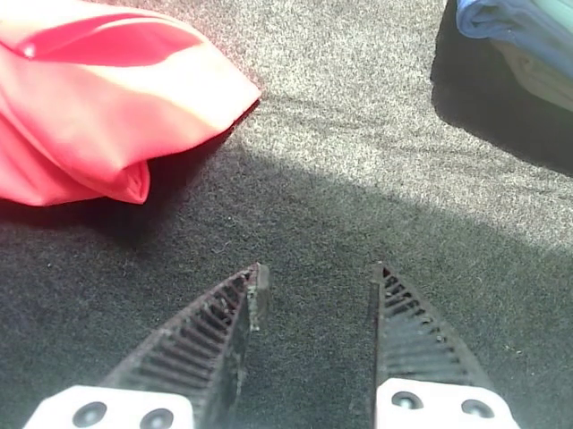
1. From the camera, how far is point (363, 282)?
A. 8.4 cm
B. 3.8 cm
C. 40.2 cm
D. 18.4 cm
D.
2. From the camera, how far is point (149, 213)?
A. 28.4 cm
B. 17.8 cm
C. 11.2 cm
B.
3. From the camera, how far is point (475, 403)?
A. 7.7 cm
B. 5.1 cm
A.
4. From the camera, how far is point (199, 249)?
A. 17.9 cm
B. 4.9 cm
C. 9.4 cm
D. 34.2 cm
A.
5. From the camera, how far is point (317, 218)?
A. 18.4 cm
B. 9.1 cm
A.
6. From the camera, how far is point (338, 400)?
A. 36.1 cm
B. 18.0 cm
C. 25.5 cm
B.
